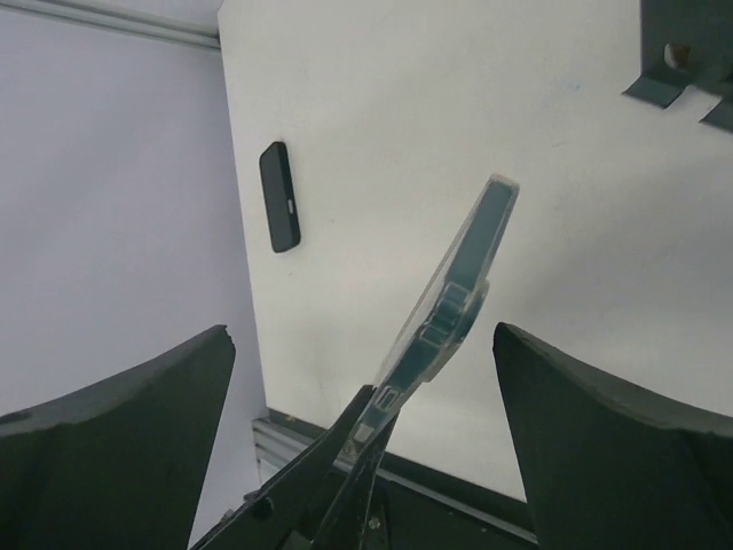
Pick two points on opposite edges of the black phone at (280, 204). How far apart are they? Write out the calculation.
True span ≈ 15.3 cm
Edges: (271, 144), (287, 250)
Span in pixels = √((287 - 271)² + (250 - 144)²) = 107 px
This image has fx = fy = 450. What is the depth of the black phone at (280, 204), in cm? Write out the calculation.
Distance from the camera = focal length × true span / span in pixels = 450 × 15.3 / 107 = 64.3 cm
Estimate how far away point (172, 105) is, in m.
0.797
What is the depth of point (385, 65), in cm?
43.6
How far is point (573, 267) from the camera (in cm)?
30.3
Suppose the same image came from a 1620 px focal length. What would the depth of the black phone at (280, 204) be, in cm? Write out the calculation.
Distance from the camera = focal length × true span / span in pixels = 1620 × 15.3 / 107 = 231.6 cm
